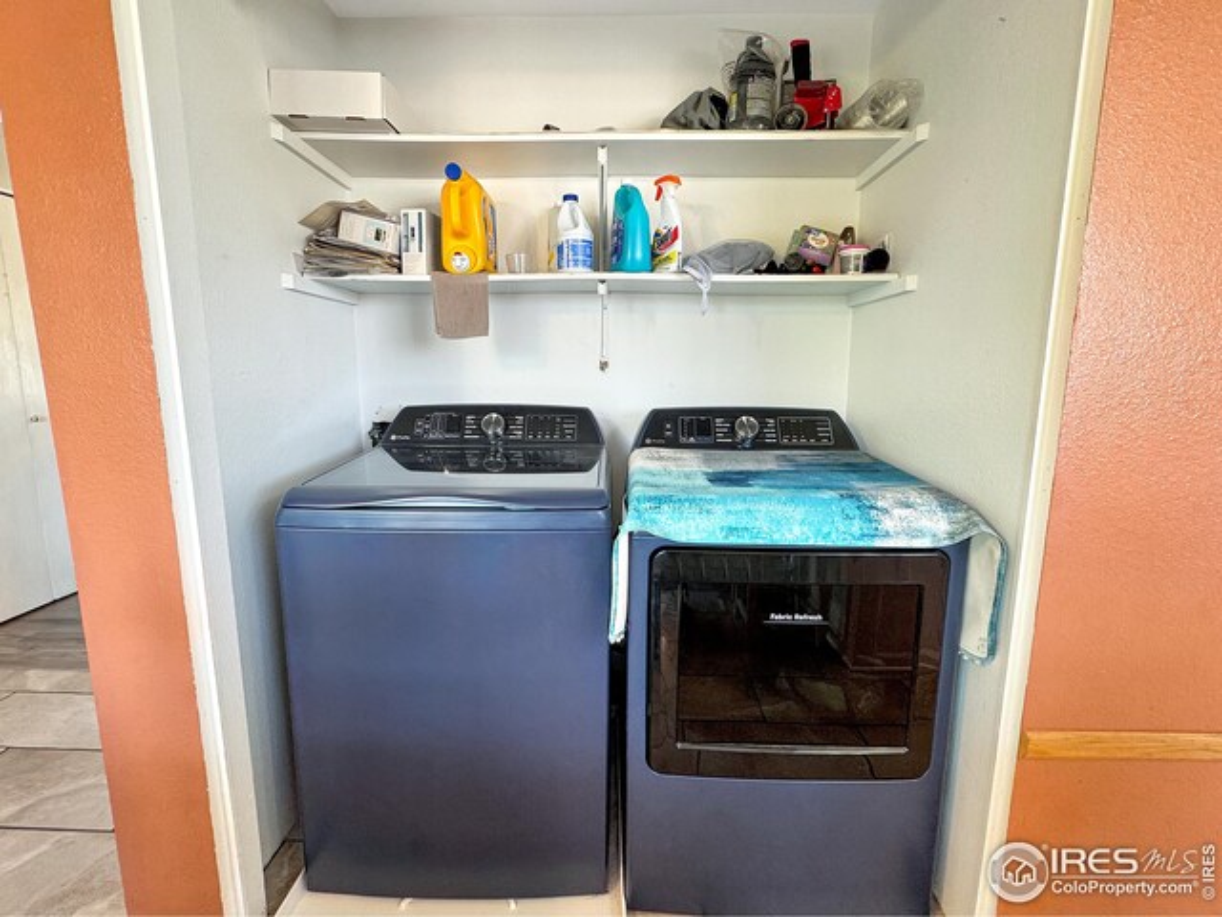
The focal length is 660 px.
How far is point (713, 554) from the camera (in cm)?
136.6
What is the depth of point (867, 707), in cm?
144.1
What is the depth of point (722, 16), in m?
1.889
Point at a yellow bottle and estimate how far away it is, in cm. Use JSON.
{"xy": [466, 224], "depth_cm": 169.7}
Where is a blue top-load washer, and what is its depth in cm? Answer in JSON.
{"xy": [453, 658], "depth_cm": 140.6}
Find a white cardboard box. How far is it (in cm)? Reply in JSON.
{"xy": [335, 102], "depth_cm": 156.2}
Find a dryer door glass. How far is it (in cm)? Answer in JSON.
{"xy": [795, 663], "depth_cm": 141.9}
